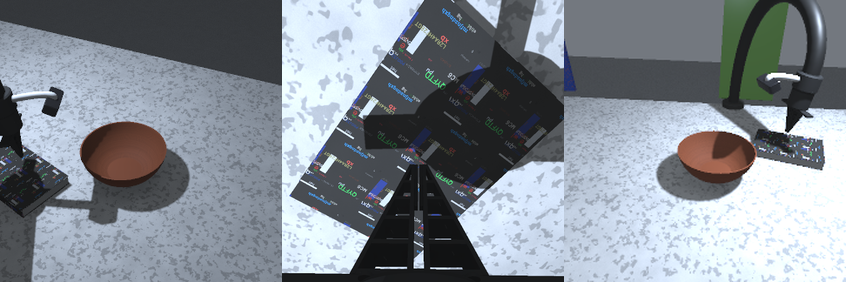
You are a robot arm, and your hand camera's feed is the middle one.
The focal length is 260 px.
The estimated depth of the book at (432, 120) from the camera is 7.5 inches.
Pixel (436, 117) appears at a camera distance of 7.4 inches.
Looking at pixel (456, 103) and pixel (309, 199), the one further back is pixel (309, 199).
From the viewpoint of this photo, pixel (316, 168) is 7.9 inches away.
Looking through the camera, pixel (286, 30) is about 7.0 inches away.
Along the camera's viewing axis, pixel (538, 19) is 7.3 inches out.
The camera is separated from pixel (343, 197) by 8.5 inches.
